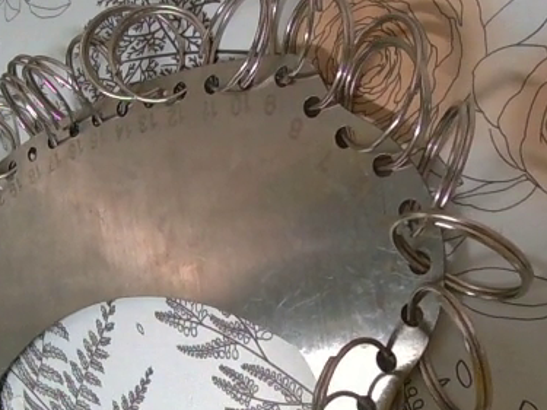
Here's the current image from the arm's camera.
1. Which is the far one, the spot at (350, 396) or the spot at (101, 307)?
the spot at (101, 307)
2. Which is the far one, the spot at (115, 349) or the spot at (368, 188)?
the spot at (115, 349)
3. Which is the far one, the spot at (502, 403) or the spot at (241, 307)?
the spot at (241, 307)
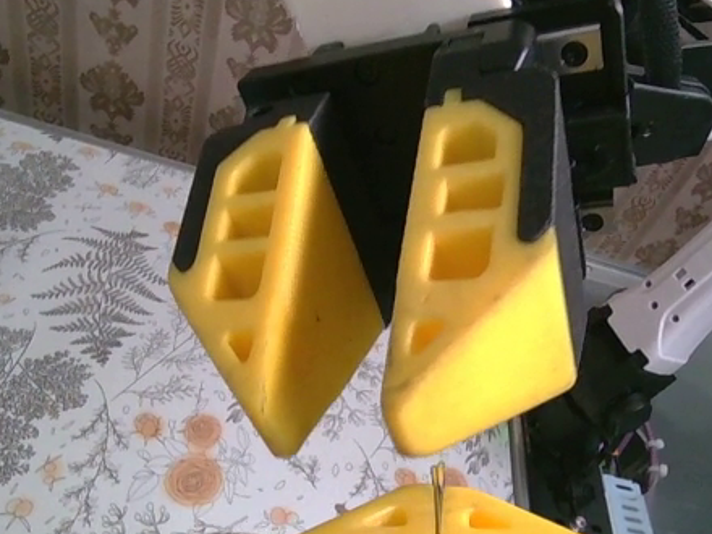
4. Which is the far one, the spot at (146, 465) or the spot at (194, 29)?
the spot at (194, 29)
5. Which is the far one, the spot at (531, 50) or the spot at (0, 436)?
the spot at (0, 436)
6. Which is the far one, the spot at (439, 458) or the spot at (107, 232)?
the spot at (107, 232)
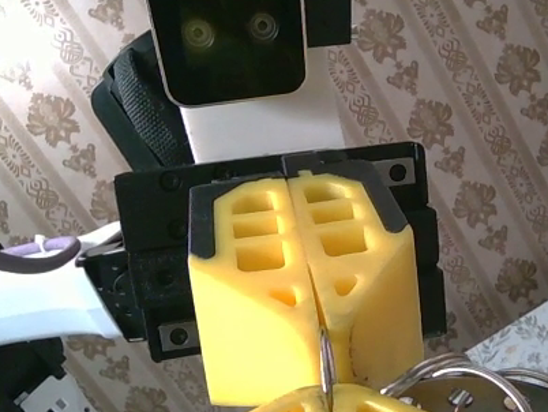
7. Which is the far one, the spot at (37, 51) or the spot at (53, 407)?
the spot at (37, 51)
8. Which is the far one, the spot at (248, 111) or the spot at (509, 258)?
the spot at (509, 258)
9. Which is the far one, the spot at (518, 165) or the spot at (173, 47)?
the spot at (518, 165)
